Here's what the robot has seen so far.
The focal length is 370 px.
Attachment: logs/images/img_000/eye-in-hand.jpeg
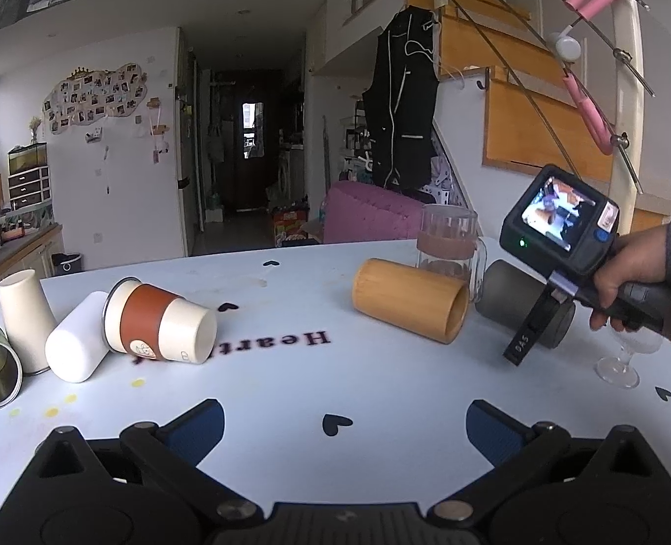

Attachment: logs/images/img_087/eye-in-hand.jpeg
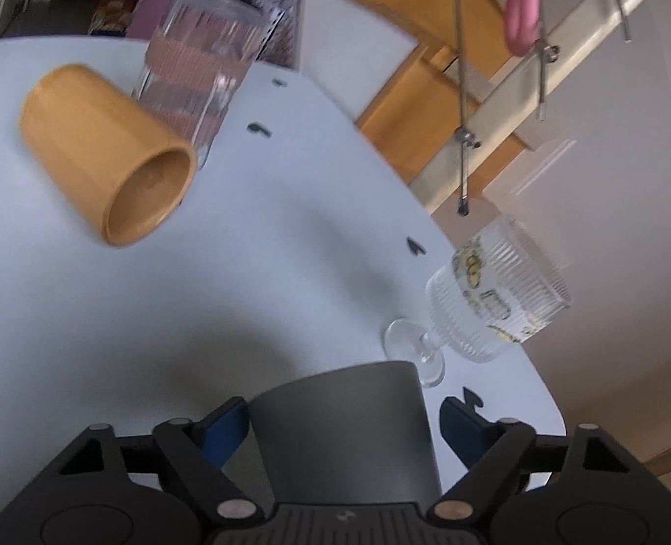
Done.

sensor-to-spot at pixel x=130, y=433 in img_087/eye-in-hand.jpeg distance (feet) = 0.4
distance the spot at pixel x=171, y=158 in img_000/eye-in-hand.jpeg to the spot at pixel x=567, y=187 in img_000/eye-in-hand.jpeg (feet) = 9.1
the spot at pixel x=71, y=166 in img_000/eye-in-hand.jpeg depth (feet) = 7.3
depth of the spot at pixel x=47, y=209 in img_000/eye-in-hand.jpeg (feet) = 7.1
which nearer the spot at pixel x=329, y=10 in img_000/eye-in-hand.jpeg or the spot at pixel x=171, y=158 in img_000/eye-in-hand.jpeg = spot at pixel x=329, y=10 in img_000/eye-in-hand.jpeg
